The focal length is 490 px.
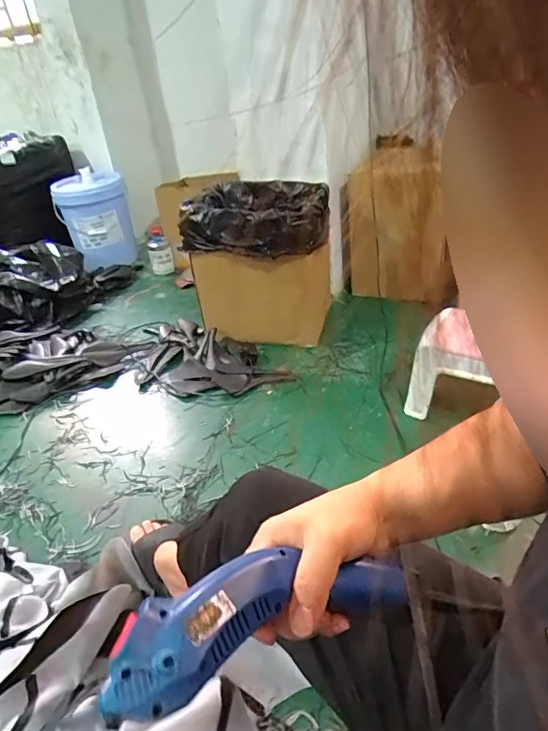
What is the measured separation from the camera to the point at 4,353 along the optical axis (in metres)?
1.391

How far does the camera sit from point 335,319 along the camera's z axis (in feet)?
5.054

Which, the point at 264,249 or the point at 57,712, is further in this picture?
the point at 264,249

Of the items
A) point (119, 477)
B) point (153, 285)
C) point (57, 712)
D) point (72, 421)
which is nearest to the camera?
point (57, 712)

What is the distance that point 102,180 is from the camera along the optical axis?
1899 mm

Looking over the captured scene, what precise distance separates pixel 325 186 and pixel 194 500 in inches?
37.06

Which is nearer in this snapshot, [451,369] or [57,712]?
[57,712]

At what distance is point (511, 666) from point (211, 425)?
40.12 inches

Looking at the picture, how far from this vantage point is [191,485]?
42.01 inches

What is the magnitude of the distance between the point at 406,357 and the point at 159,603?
1.164m

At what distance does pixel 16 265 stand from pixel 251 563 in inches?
66.41

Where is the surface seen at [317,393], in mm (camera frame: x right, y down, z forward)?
(114, 74, 1281)

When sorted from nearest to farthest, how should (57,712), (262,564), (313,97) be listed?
(262,564) → (57,712) → (313,97)

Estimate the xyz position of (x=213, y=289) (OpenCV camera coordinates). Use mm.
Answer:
(-175, -219, 1405)

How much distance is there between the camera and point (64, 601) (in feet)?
2.508

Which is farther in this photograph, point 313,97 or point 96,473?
point 313,97

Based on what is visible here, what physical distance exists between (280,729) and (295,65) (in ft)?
4.970

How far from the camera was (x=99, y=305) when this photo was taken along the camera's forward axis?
178.9cm

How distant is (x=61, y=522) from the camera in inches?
40.09

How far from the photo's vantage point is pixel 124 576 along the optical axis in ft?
2.740

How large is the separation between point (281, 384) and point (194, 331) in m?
0.385

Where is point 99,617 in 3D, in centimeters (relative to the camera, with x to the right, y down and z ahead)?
(-25.5, 36.6, 71.3)

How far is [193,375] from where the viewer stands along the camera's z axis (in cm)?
138.6
